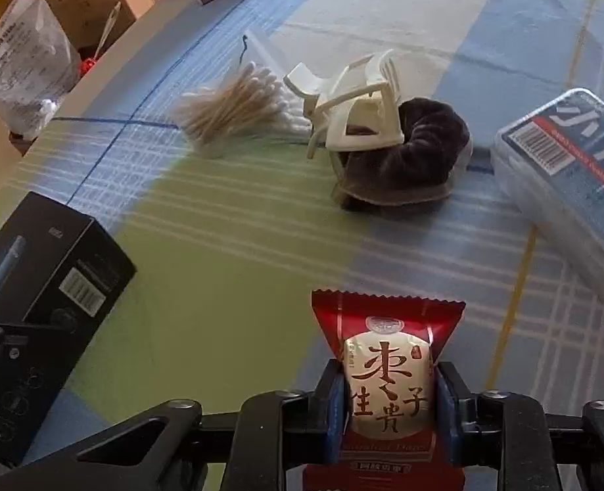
Input: Tell me the distance from the viewpoint to the spot at (464,236).
Output: approx. 197 mm
Input: Tell me the distance from the viewpoint to the spot at (300,383).
Output: approx. 186 mm
Input: Tell me the distance from the viewpoint to the spot at (449,182).
Output: approx. 199 mm
Input: Tell me the distance from the viewpoint to the spot at (230,364).
Output: approx. 201 mm
